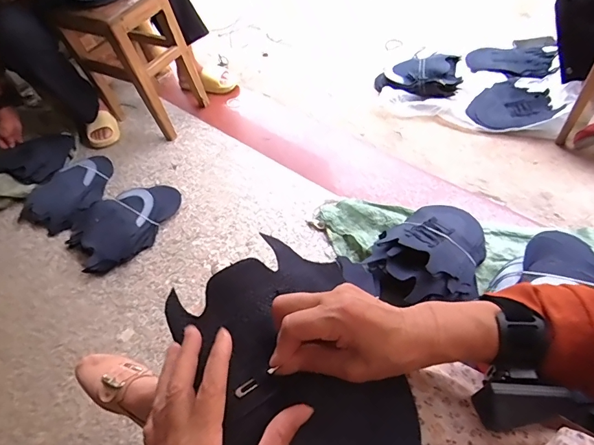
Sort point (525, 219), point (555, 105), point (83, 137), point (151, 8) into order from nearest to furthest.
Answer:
1. point (525, 219)
2. point (151, 8)
3. point (555, 105)
4. point (83, 137)

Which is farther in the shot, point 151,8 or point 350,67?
point 350,67

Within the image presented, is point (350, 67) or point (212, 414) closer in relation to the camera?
point (212, 414)

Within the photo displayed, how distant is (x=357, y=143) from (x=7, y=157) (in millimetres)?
1147

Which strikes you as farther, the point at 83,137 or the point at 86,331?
the point at 83,137

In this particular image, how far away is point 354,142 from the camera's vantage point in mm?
1276

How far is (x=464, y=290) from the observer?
83.5cm

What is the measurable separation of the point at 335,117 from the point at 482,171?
509 millimetres

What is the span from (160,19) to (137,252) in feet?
2.333

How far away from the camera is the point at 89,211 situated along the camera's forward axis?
3.815ft

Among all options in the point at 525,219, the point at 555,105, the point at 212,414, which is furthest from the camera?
the point at 555,105

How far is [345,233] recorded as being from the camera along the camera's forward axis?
40.44 inches

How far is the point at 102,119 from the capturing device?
1.446 metres

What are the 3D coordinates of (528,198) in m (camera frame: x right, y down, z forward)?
(0.649, -0.068, 1.088)

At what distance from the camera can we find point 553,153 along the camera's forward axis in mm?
1198

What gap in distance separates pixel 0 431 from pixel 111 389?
44.4 centimetres

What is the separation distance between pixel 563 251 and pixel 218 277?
789 mm

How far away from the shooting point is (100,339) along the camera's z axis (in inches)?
38.85

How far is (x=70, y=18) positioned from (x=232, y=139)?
1.849 feet

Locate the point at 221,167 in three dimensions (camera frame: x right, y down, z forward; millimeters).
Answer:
(-236, -172, 1281)

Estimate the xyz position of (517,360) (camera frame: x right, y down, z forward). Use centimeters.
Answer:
(17.6, 11.0, 31.0)

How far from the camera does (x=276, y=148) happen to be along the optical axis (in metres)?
1.322

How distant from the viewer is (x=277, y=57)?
1.724 meters
